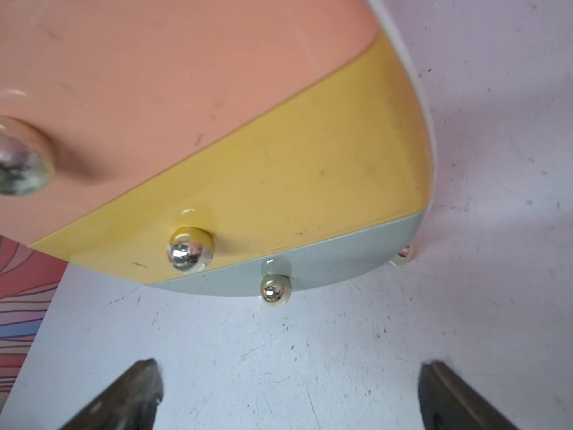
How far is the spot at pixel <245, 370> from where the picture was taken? ~25.5 cm
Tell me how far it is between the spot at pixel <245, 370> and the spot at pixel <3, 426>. ~54.8 cm
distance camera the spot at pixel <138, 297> ~40.4 cm
